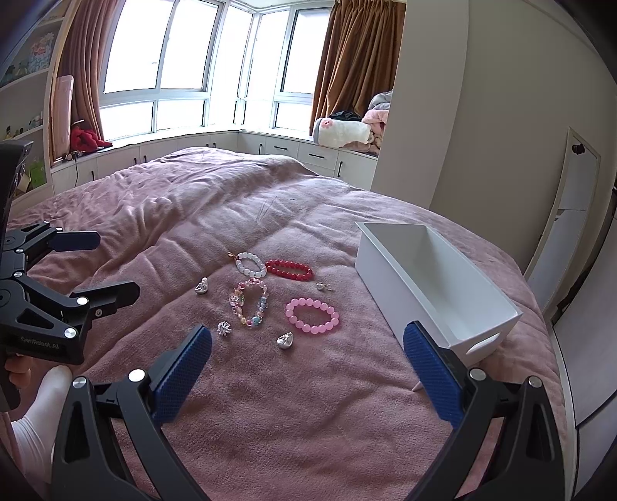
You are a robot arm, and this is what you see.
> is point (x=354, y=138) more distant from the lens than point (x=410, y=88)
yes
> What depth would a depth sensor at the camera report for point (x=222, y=309)? Give it in metres. Number only.
0.325
> From the camera, how far is point (x=164, y=94)? Give it in metres. Number only.
1.564
> Determine the distance from point (x=250, y=338) to point (x=184, y=146). Give it in metres. Number only.
1.847
> does point (x=336, y=385) sit further than 0.17 m away from the lens
yes
> Please determine how far apart point (x=164, y=94) and point (x=410, y=88) are. Give it in metres. Number only.
2.146
> How far is point (x=222, y=309) to point (x=354, y=138)? Give it in metres. Number only.
1.604
> How far away from the viewer does point (x=250, y=338) sit? Give it in metres. Number only.
0.295
